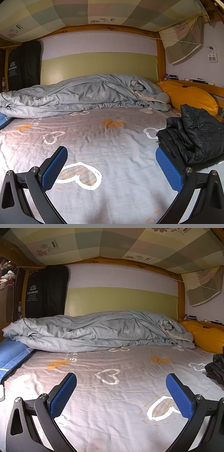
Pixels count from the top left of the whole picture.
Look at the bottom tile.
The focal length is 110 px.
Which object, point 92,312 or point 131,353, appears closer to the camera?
point 131,353

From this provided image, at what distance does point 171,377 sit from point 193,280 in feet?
4.743

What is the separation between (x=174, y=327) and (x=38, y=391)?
1113 mm

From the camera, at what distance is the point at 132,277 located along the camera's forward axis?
42.23 inches

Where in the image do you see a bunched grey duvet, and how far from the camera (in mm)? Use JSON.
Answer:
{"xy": [95, 331], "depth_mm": 776}

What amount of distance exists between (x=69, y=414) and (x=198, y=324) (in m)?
1.286

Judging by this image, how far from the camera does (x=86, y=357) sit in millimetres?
634

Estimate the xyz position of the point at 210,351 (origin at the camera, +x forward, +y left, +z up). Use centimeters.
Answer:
(63.2, -87.1, -9.6)

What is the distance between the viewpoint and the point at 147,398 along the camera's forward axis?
0.980ft

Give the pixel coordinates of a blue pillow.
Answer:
(2,359)

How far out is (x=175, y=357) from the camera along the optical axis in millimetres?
599

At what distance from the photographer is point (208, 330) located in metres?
0.668

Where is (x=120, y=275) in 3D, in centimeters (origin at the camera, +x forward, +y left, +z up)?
(104.6, -8.7, 74.1)

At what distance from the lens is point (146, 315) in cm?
104.7

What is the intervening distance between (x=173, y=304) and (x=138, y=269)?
2.177 ft

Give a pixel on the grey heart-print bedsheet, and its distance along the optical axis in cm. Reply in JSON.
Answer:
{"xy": [117, 366], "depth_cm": 54.4}

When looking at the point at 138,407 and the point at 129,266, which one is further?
the point at 129,266

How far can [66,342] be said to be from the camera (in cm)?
67.3

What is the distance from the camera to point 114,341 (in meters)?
0.799

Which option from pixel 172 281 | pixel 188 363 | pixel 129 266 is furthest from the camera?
pixel 172 281
